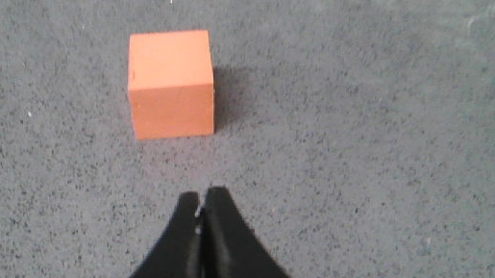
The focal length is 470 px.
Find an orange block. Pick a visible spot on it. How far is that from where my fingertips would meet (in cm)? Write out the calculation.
Where the fingertips would meet: pixel (214, 226), depth ≈ 11.7 cm
Orange block: pixel (170, 63), depth ≈ 34.3 cm
Ahead = object depth − fingertip depth = 34.3 − 11.7 = 22.6 cm
Right of the fingertips ≈ -2.6 cm
Down from the fingertips ≈ -5.6 cm
Total distance = √(ahead² + right² + down²) = √(22.6² + (-2.6)² + (-5.6)²) = 23.4 cm
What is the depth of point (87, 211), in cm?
32.9
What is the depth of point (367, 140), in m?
0.37
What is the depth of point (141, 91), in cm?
32.9
